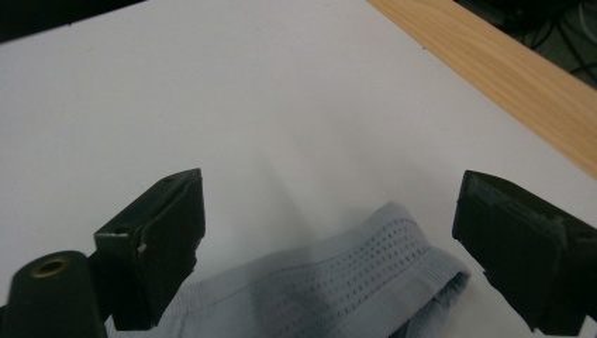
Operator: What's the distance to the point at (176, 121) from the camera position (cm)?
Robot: about 22 centimetres
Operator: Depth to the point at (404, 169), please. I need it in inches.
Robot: about 7 inches
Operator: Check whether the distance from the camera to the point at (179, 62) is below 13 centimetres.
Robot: no
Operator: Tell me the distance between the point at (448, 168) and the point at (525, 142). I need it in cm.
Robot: about 6 centimetres
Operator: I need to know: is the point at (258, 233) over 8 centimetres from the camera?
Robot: yes
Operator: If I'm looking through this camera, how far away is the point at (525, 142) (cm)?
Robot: about 20 centimetres
